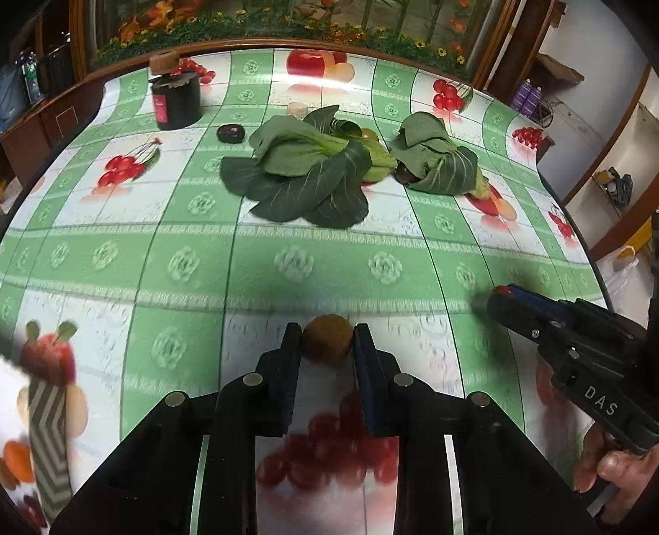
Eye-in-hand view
Looking through the camera, the spot at pixel <450, 264> is about 18.0 centimetres away.
Measured from the camera, the farther of the spot at pixel <477, 127> and the spot at pixel <296, 138> is the spot at pixel <477, 127>.
The camera's distance to the spot at pixel <307, 235> comes out to 16.7 centimetres.
The spot at pixel <291, 108> has a depth from the camera of 25.0 centimetres.
The depth of the spot at pixel <317, 434> is 10.5 centimetres.
The depth of the spot at pixel <163, 186> is 16.9 centimetres.
The distance from the spot at pixel <317, 434> to the spot at pixel <450, 264> is 14.8 centimetres.
